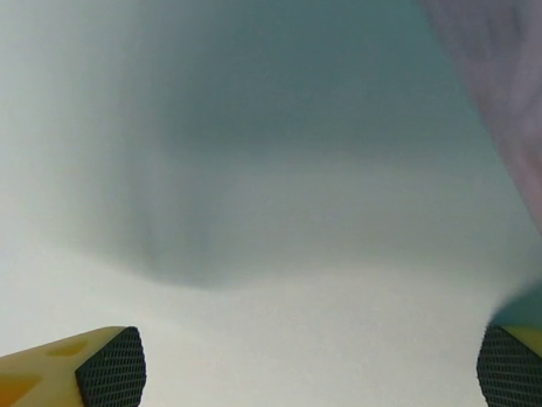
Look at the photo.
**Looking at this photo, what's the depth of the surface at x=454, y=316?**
3.6 inches.

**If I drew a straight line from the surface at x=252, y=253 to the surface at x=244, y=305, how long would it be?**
0.6 inches.

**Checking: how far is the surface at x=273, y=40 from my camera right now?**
3.1 inches.

